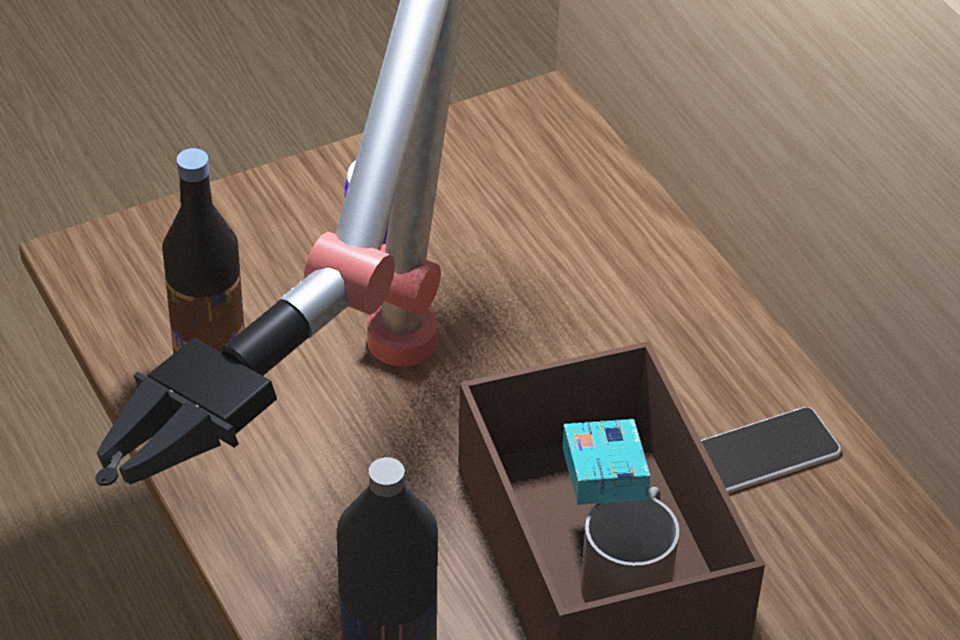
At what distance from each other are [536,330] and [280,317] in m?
0.541

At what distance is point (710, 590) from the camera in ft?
6.938

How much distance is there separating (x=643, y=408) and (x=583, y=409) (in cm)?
6.3

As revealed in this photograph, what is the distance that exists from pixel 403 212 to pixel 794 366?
18.11 inches

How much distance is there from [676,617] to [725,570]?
0.216ft

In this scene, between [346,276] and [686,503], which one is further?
[686,503]

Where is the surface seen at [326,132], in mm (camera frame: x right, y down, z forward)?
(-244, -298, 3650)

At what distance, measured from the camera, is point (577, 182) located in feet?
8.725

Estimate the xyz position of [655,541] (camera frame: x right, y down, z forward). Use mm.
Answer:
(171, 216, 2237)

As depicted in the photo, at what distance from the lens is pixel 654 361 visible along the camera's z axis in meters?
2.293

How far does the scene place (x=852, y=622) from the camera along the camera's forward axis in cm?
221.9

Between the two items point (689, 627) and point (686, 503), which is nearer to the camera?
point (689, 627)

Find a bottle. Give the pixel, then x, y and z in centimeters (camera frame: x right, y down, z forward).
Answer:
[387,561], at (-7.9, 20.5, 195.4)

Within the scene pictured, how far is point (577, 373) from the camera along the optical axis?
7.558 feet

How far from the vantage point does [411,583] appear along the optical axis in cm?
197.9

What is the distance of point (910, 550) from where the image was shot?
228.4cm

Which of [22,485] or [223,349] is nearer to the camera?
[223,349]

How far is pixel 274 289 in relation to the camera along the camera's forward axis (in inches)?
99.41
